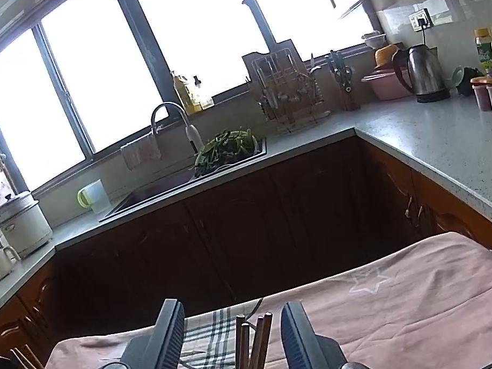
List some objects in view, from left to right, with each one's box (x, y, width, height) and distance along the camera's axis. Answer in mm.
green leafy vegetable: [195, 130, 63, 48]; 1416 mm
metal dish rack: [246, 48, 78, 79]; 1432 mm
silver electric kettle: [393, 44, 57, 59]; 988 mm

